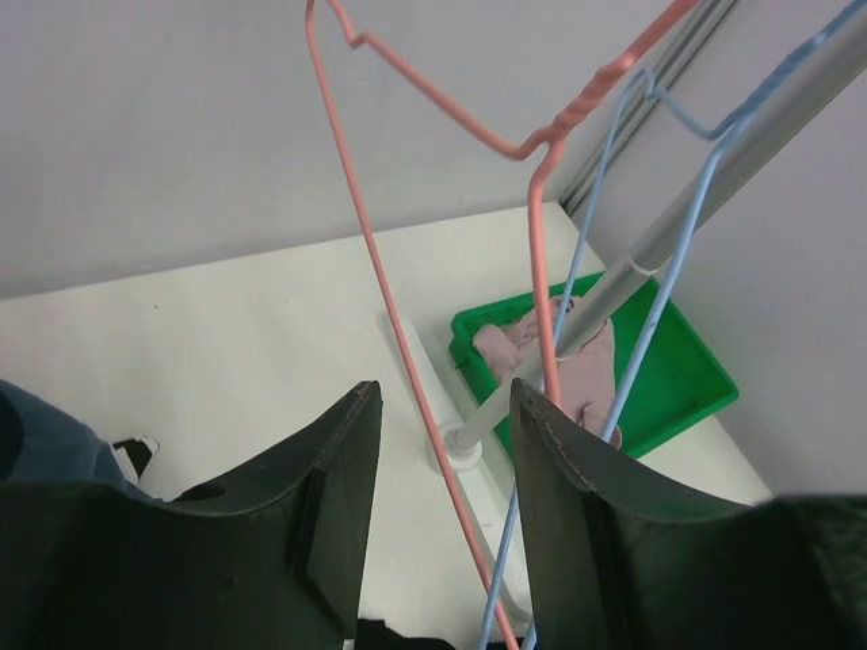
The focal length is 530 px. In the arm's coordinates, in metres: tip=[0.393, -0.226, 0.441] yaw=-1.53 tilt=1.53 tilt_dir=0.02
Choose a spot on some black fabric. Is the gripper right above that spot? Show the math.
Black fabric: at (10, 420)
Where the gripper would land: (287, 618)
Error right in the picture ≈ -0.204 m
Error up in the picture ≈ 0.077 m
Picture right, in the arm's axes = (cos(yaw), sin(yaw)) = (cos(-1.53), sin(-1.53)) = (0.041, -0.999)
Picture up, in the arm's axes = (-sin(yaw), cos(yaw)) = (0.999, 0.041)
Move = error right * picture right + error up * picture up = -0.204 * (0.041, -0.999) + 0.077 * (0.999, 0.041) = (0.069, 0.207) m
New position = tip + move = (0.393, -0.226) + (0.069, 0.207) = (0.462, -0.019) m
Distance to move = sqrt(0.069^2 + 0.207^2) = 0.218 m
Lined up (within 0.02 m)? 0.218 >= 0.02, so no
